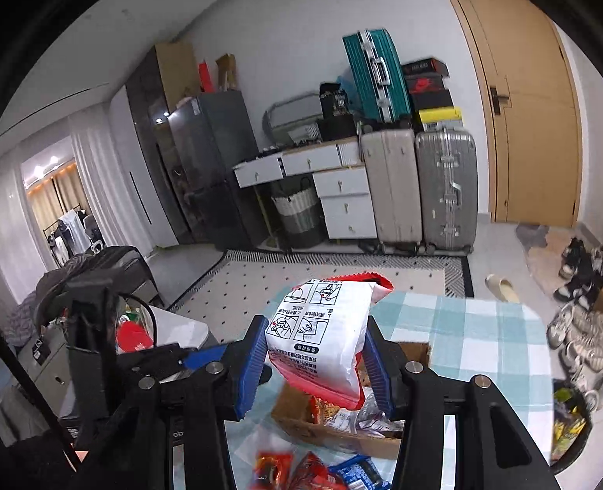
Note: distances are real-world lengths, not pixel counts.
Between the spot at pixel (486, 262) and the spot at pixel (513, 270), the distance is 0.22 m.
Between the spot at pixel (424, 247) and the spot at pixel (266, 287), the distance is 1.22 m.
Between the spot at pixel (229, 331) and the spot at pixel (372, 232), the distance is 1.25 m.
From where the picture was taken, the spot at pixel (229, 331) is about 1.43 m away.
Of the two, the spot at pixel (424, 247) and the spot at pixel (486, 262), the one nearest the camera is the spot at pixel (486, 262).
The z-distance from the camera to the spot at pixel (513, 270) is 1.13 m.
